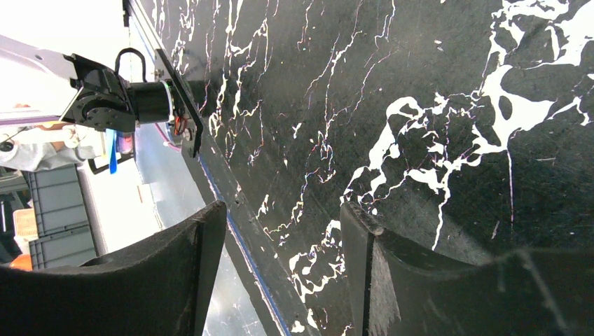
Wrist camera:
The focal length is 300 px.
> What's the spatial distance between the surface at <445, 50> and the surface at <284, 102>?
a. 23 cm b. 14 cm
b
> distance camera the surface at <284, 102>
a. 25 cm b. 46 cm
a
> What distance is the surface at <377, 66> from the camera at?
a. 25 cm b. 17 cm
b
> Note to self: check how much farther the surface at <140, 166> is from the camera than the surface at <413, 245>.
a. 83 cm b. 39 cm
a
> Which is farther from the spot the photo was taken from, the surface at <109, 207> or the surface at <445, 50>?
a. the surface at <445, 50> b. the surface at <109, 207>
b
